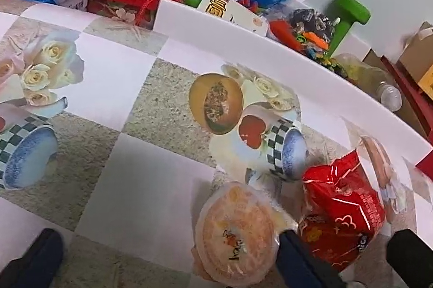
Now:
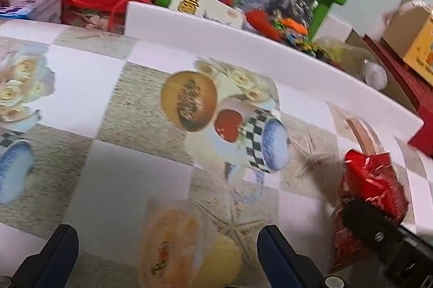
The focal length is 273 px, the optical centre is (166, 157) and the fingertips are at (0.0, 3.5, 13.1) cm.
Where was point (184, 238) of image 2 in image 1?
[204, 238]
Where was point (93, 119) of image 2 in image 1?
[121, 112]
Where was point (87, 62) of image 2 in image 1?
[117, 54]
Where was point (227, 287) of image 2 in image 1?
out of view
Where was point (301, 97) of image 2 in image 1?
[319, 111]
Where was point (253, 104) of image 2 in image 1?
[276, 113]
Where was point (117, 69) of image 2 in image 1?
[147, 64]
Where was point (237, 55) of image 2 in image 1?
[261, 63]
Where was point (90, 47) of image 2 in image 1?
[121, 39]
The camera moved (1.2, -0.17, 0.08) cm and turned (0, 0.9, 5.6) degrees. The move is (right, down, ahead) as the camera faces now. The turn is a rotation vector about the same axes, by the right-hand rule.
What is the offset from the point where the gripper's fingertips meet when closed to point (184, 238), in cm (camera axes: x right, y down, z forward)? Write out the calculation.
Match in image 1: (204, 238)
Lens distortion: small
With the camera's turn undone = (204, 238) rotated by (0, -0.9, -5.6) degrees = (207, 234)
Shift in x = 207 - 184 = 23 px
Pixels from centre = 207 - 166 = 41 px
Depth = (focal length * move right - pixels from centre * move ahead) / shift = (273 * 1.2 - 41 * 0.08) / 23 = (327.6 - 3.28) / 23 = 324.32 / 23 = 14.1 cm
Right of the camera ~ 1.0 cm
Down from the camera ~ 4.4 cm
Offset = (right, down, depth) - fingertips = (1.0, 4.4, 14.1) - (0.0, 3.5, 13.1) = (1.0, 0.9, 1.0) cm
If I closed now, would that point be between the fingertips? maybe
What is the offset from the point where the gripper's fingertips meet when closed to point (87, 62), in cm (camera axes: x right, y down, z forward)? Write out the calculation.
Match in image 1: (117, 54)
Lens distortion: too large to triangulate
Depth by eye ~ 18.2 cm
Right of the camera ~ -5.7 cm
Down from the camera ~ -6.8 cm
Offset = (right, down, depth) - fingertips = (-5.7, -6.8, 18.2) - (0.0, 3.5, 13.1) = (-5.7, -10.3, 5.1) cm
If I closed now, would that point be between the fingertips? no
